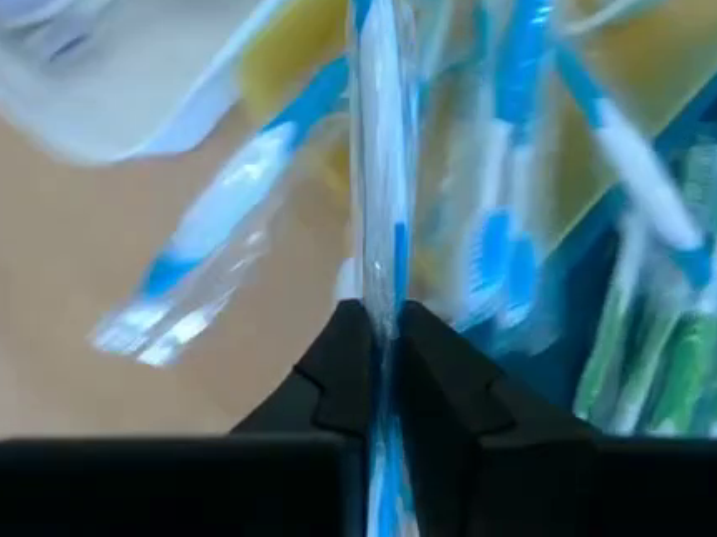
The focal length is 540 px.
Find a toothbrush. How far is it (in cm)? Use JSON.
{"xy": [647, 182], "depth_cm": 17.9}
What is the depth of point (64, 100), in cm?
22.0
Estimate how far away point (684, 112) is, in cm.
19.9
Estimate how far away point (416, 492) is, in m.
0.08
